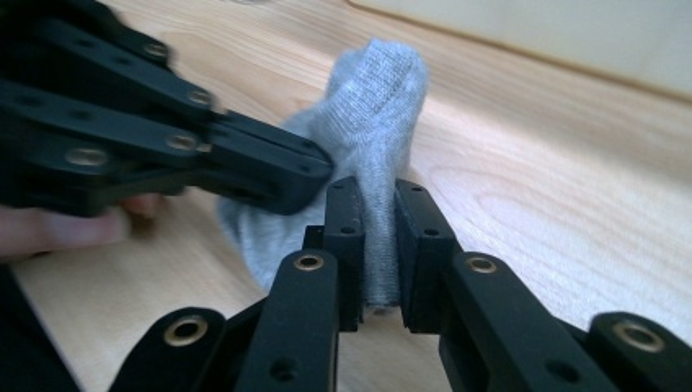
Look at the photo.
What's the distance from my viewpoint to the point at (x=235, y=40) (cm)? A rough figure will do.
21 cm.

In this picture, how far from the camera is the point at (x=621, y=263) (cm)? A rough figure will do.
11 cm.

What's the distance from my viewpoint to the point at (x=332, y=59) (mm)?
190 mm.

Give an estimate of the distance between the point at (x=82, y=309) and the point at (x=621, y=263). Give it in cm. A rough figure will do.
19 cm.

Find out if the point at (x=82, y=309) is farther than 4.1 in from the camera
Yes.

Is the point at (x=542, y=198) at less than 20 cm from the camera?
Yes.

